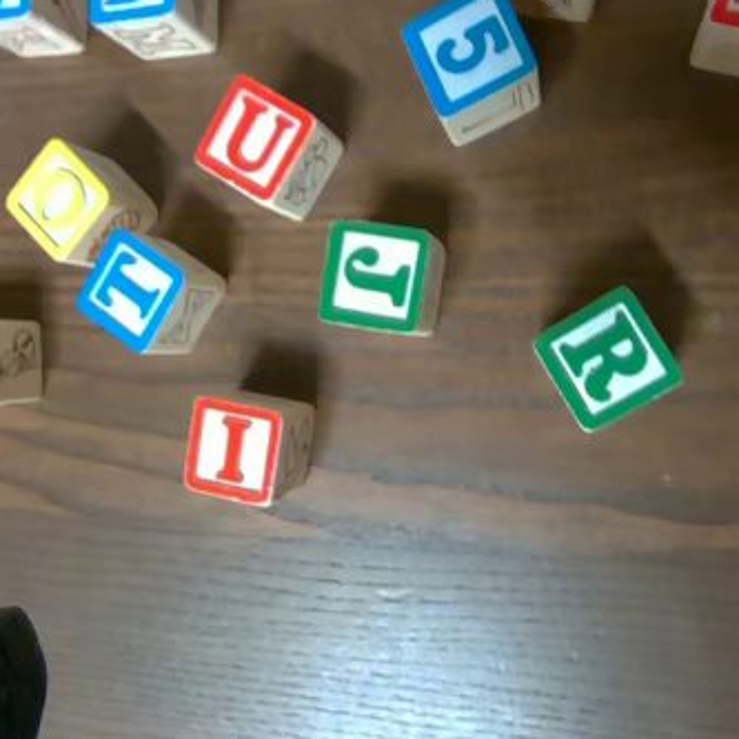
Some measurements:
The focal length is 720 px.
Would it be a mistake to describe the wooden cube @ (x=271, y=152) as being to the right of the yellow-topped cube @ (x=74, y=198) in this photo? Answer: no
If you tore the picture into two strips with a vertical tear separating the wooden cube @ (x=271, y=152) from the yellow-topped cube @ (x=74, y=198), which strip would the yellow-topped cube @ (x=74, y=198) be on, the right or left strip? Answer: left
